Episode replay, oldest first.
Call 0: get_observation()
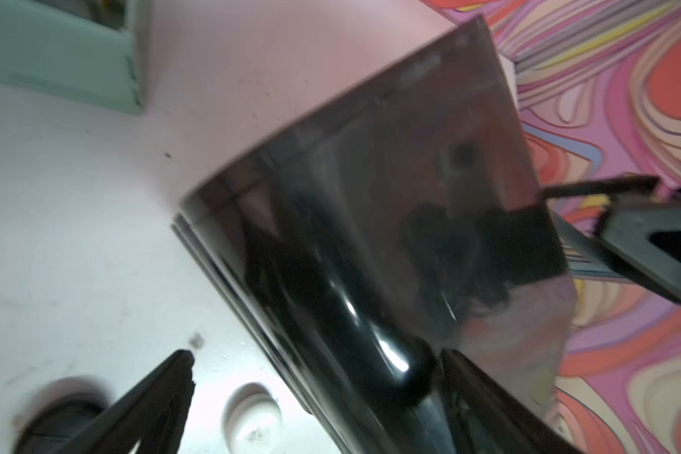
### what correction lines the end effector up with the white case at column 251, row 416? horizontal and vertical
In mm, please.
53 millimeters left, 150 millimeters down

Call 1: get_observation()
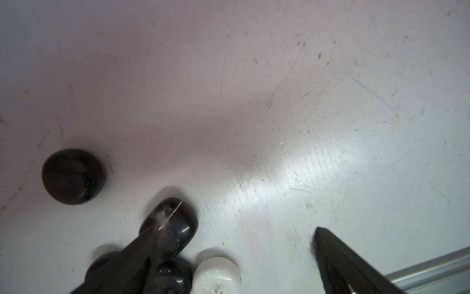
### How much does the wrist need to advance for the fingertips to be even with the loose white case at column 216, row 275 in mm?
About 24 millimeters

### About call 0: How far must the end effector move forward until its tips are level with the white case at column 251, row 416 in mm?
About 63 millimeters

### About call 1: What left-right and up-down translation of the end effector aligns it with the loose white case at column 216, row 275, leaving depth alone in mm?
19 millimeters left, 85 millimeters down

